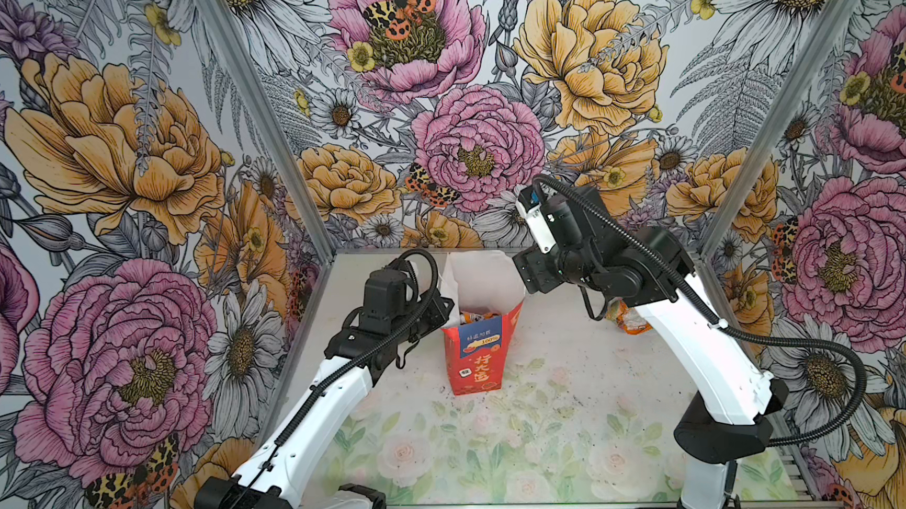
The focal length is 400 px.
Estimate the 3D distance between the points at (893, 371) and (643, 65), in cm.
75.4
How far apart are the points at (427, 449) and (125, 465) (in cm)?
48.6
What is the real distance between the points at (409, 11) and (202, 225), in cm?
57.8
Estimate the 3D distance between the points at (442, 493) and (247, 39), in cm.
101.4
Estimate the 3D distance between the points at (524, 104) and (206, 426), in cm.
95.0
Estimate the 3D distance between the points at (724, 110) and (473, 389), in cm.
88.1
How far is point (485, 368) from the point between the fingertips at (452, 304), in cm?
16.4
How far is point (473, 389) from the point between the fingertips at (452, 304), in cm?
22.2
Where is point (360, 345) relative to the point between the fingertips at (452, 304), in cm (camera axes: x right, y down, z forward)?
-9.8, 4.7, -24.5
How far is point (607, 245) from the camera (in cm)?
45.7
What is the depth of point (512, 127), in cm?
97.6
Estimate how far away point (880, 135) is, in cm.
70.6
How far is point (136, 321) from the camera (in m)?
0.618
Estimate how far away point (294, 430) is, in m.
0.452
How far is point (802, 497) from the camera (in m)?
0.822
